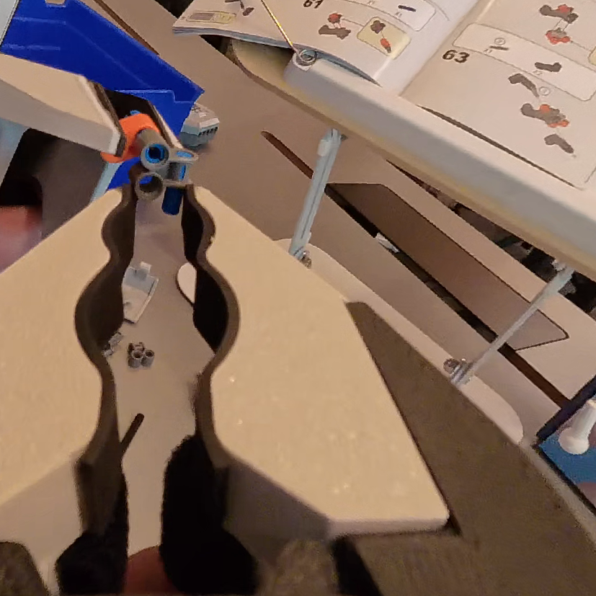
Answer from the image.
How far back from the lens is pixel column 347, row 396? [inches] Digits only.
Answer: 3.3
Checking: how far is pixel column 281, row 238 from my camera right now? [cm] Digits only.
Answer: 51.8
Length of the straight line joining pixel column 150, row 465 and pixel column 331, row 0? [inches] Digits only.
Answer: 10.9
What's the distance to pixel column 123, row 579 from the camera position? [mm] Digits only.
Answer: 239
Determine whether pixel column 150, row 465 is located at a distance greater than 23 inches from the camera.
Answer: No
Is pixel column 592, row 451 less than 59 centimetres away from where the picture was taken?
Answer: Yes
